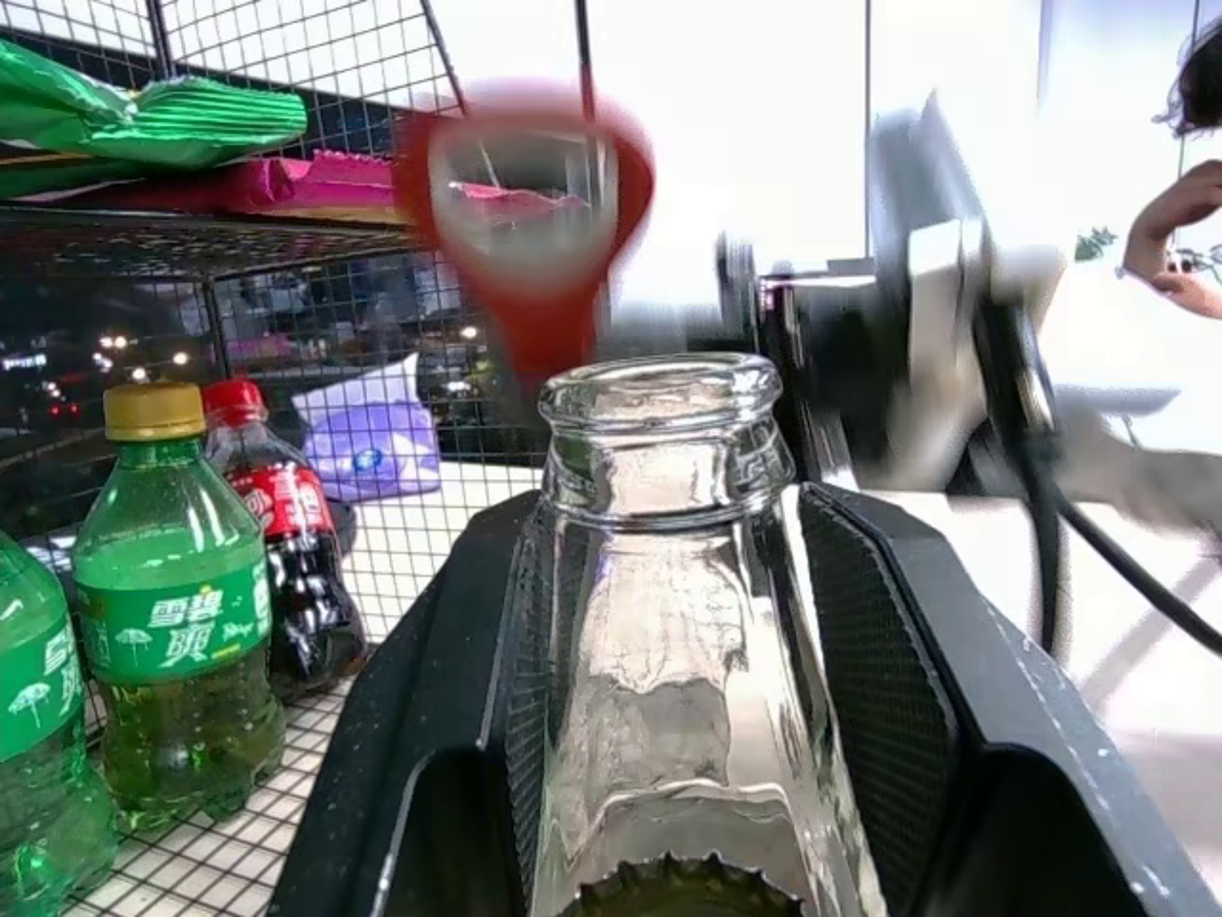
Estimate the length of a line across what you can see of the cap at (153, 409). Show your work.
Actual size ~ 1.9 cm
Opposite edges: (152, 385), (156, 440)
Size in pixels = sqrt((156 - 152)**2 + (440 - 385)**2) = 55 px
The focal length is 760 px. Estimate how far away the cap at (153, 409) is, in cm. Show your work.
Distance = focal length * actual size / size in pixels = 760 * 1.9 / 55 = 26.3 cm
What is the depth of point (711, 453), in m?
0.084
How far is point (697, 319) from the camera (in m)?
0.158
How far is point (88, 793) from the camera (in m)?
0.235
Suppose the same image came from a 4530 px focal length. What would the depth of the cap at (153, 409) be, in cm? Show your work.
Distance = focal length * actual size / size in pixels = 4530 * 1.9 / 55 = 156.5 cm
